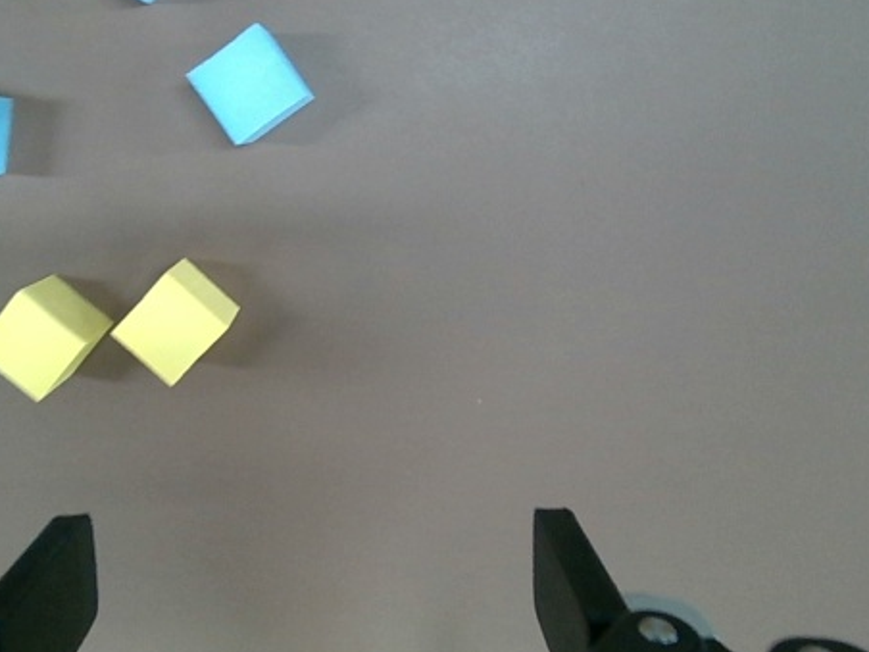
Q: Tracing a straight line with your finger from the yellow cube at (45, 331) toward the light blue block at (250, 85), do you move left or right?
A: right
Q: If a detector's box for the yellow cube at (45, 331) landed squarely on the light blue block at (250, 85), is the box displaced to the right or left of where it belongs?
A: right
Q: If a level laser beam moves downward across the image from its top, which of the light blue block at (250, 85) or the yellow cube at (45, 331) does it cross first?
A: the light blue block
